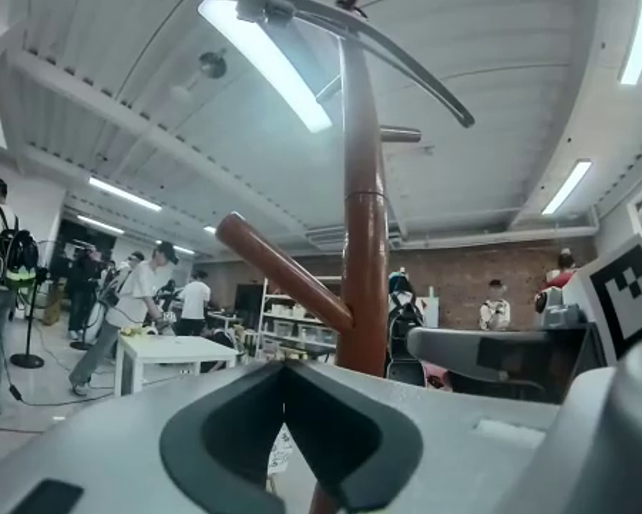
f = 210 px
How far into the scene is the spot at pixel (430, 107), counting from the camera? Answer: 1.69 m
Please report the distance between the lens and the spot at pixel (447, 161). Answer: 2.37 m
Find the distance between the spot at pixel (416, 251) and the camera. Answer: 4.28 m
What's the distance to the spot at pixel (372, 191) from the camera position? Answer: 0.16 m
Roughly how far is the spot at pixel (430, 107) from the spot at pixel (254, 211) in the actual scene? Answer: 3.26 m
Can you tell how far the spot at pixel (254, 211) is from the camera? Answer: 3.92 m
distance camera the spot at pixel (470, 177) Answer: 2.57 m
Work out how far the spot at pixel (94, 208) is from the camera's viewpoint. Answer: 3.58 m
